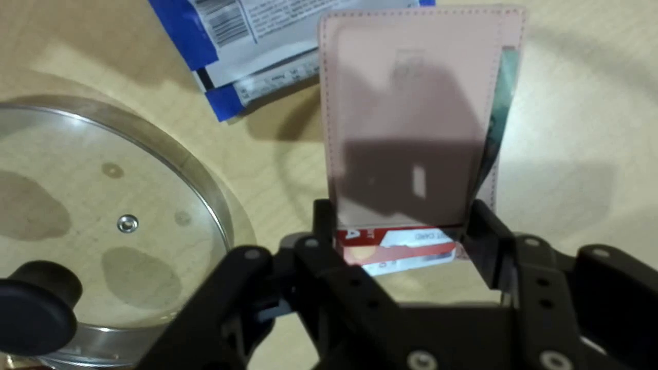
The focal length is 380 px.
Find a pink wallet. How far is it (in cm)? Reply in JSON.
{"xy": [400, 118], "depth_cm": 13.9}
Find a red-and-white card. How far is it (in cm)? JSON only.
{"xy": [399, 249], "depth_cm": 16.3}
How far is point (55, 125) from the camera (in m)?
0.232
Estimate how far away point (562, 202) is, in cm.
27.4
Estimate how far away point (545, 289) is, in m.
0.095
